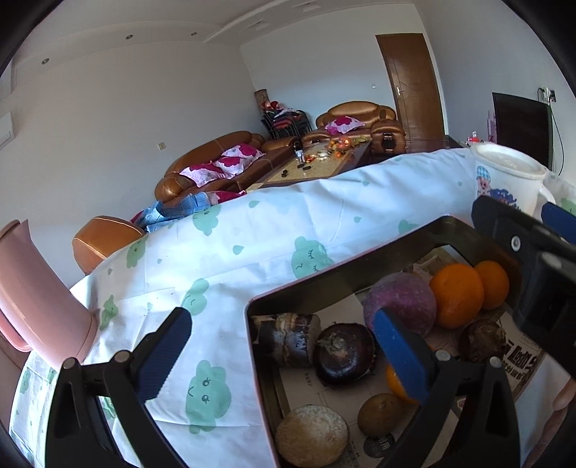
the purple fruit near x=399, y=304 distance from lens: 0.1 m
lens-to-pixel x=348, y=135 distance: 2.7 m
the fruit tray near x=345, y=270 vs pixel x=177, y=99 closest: the fruit tray near x=345, y=270
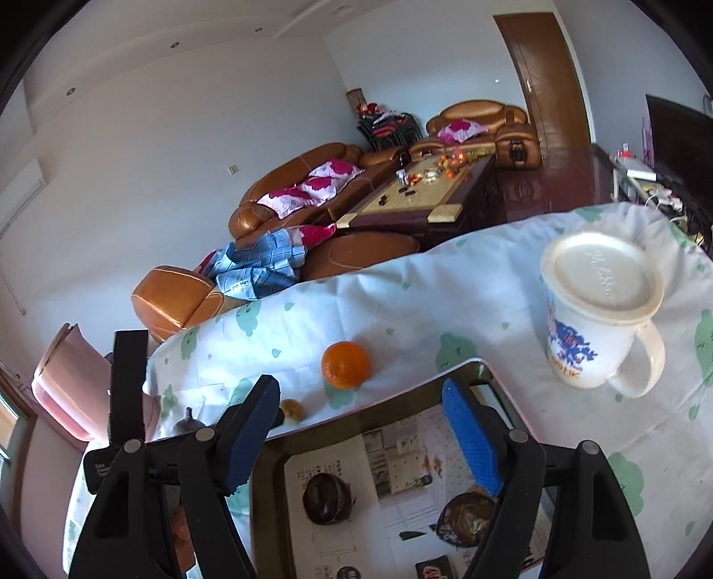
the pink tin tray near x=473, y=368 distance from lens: 0.2 m
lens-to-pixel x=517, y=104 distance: 2.4 m
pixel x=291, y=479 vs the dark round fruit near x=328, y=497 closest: the dark round fruit near x=328, y=497
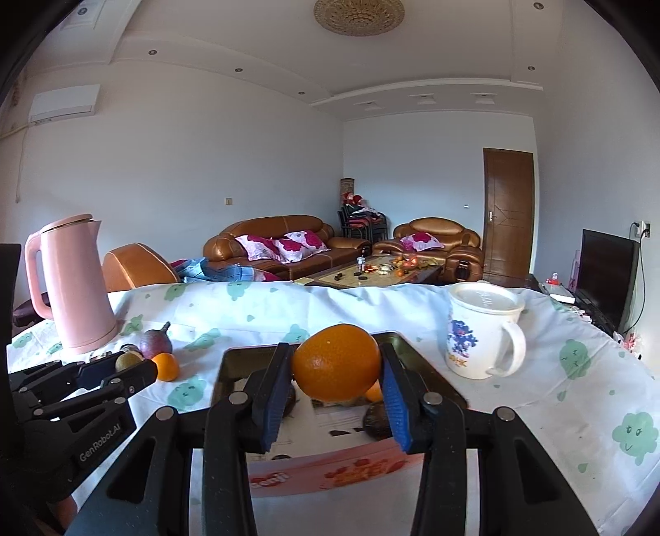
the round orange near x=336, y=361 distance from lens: 0.1 m
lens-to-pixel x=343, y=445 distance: 0.2 m
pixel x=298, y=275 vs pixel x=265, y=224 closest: pixel x=298, y=275
